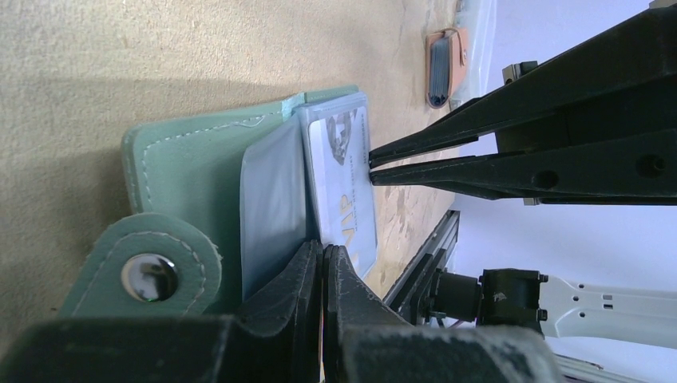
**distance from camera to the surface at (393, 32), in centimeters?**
Depth: 26.2 centimeters.

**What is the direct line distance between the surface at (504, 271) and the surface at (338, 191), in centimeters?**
39.6 centimeters or so.

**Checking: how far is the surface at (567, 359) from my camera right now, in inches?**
It's roughly 26.7 inches from the lens.

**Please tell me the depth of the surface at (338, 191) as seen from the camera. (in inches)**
Its depth is about 5.9 inches.

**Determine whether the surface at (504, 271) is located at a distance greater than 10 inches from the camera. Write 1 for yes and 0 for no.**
1

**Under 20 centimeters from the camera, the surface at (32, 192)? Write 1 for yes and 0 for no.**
1

